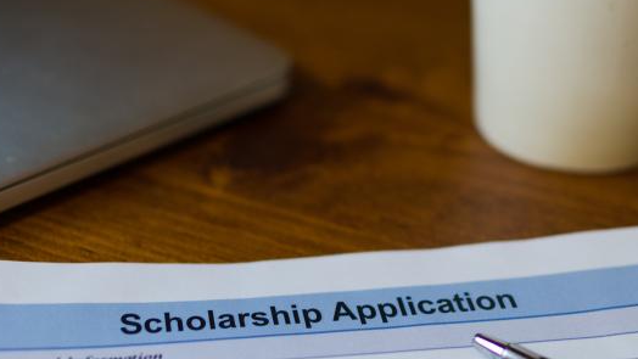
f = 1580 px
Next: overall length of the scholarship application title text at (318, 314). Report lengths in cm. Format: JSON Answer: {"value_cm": 9.8}
